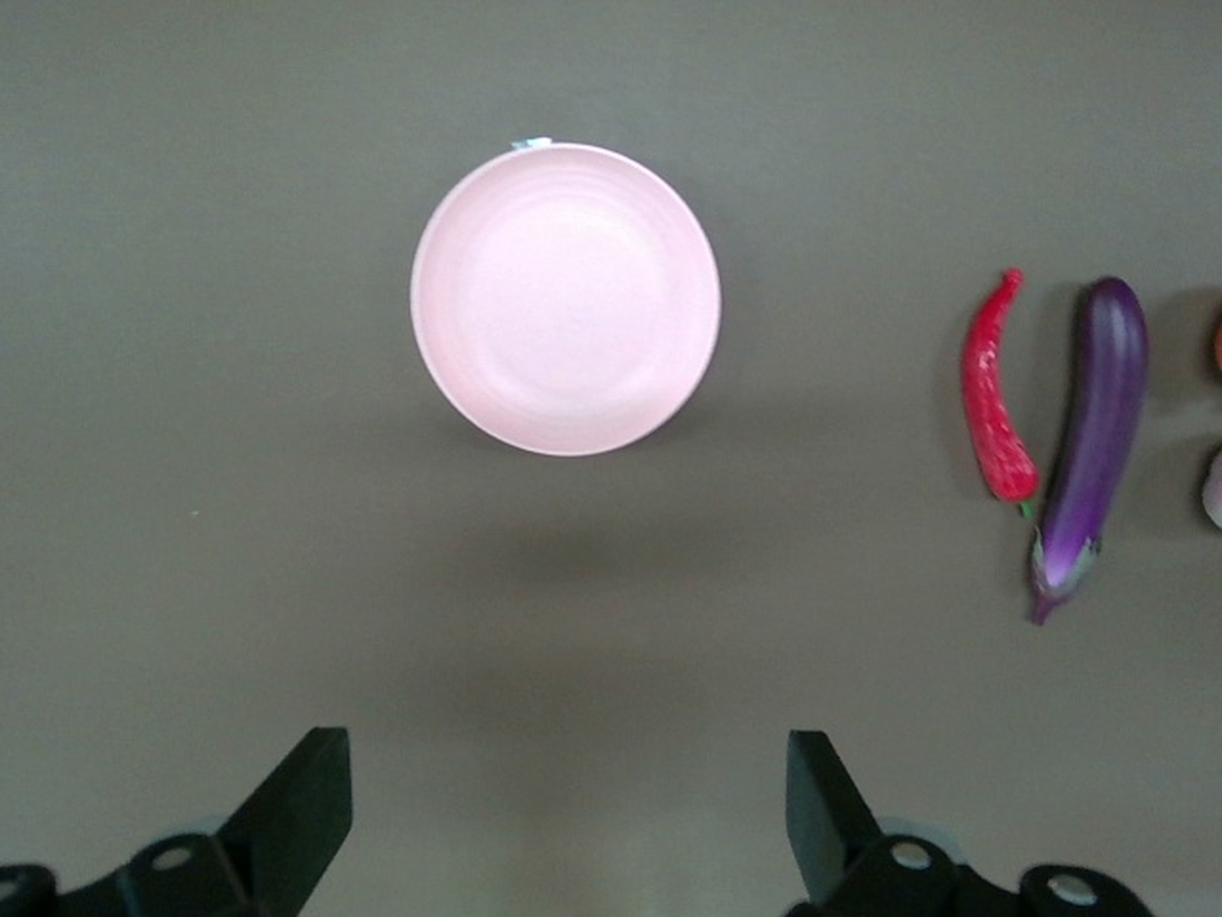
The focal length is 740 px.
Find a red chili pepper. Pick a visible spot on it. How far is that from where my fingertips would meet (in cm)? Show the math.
Where the fingertips would meet: at (570, 746), depth ≈ 16.4 cm
Red chili pepper: at (1012, 476), depth ≈ 51.7 cm
Forward = object depth - fingertip depth = 51.7 - 16.4 = 35.3 cm
Right of the fingertips ≈ 28.8 cm
Down from the fingertips ≈ -5.5 cm
Distance = √(forward² + right² + down²) = √(35.3² + 28.8² + (-5.5)²) = 45.9 cm
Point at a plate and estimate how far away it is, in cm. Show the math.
Pixel: (566, 291)
Edges: (565, 144), (565, 455)
Size in the image = 455 - 144 = 311 px
Actual size ≈ 19.7 cm
Distance from the camera = focal length × actual size / size in the image = 740 × 19.7 / 311 = 46.9 cm
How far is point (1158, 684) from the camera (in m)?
0.576
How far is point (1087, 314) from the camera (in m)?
0.488
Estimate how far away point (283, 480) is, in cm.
52.9
